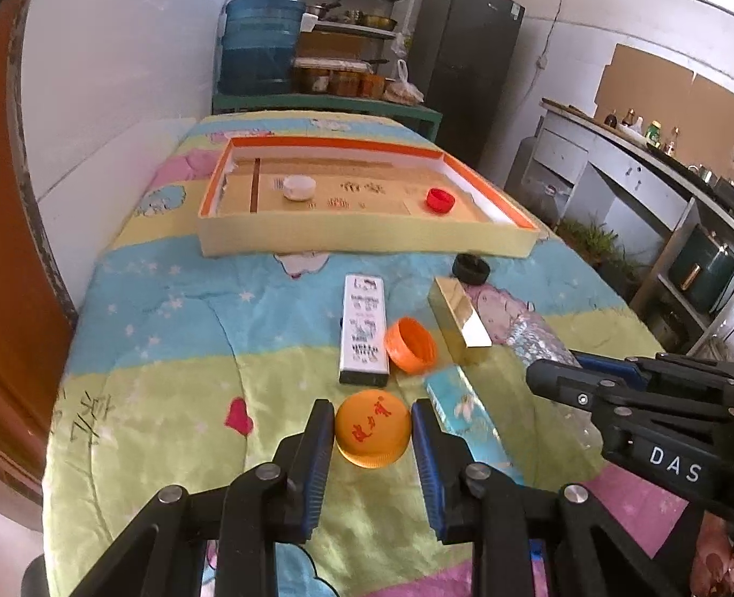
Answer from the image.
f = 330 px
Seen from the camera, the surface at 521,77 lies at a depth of 71.7 in.
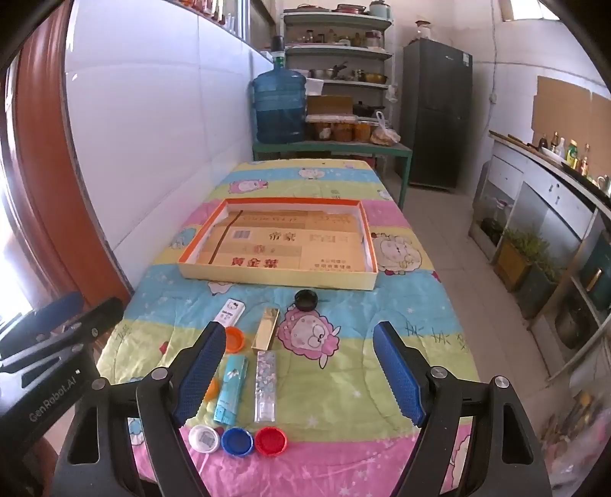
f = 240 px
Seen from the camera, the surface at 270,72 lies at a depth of 33.8 in.
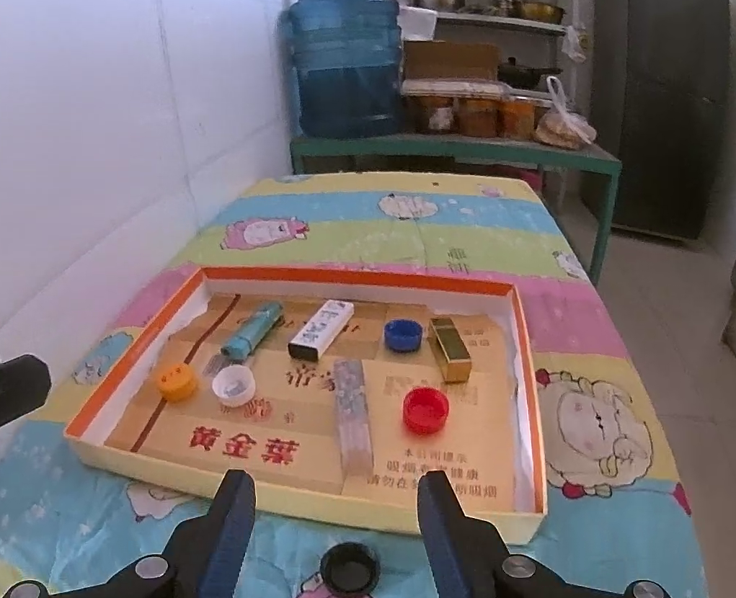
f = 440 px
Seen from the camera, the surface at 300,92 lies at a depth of 40.9 in.
